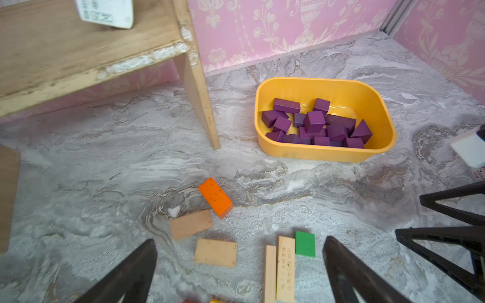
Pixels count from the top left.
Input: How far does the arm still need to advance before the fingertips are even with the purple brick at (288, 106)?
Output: 318 millimeters
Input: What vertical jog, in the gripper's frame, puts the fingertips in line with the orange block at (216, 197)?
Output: down 108 millimeters
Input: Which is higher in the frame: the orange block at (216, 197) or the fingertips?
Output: the orange block at (216, 197)
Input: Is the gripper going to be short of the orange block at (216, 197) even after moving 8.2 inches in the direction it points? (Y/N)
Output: N
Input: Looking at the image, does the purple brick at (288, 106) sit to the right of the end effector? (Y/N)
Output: Y
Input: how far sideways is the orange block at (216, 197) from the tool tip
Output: left 40 millimeters
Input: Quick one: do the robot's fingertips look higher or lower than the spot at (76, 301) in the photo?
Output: higher
